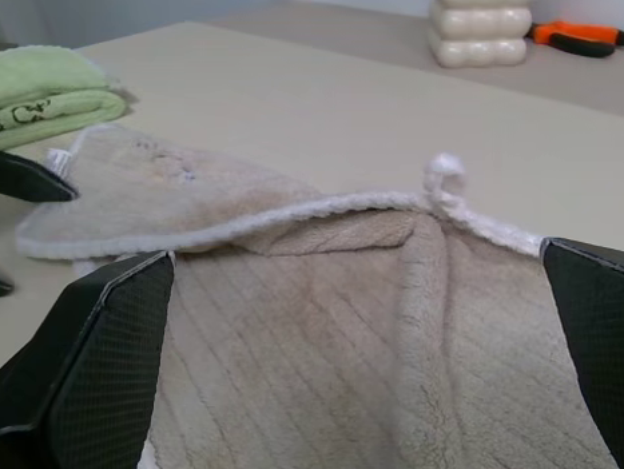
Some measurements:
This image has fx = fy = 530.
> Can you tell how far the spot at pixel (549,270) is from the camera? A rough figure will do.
About 98 millimetres
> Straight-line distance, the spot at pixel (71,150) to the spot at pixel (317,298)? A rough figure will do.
About 268 millimetres
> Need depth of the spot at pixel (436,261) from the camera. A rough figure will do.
About 251 millimetres
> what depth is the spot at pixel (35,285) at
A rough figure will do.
About 258 millimetres
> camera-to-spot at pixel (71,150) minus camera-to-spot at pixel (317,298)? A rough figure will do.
About 167 millimetres
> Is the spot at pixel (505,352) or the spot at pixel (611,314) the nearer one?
The spot at pixel (611,314)
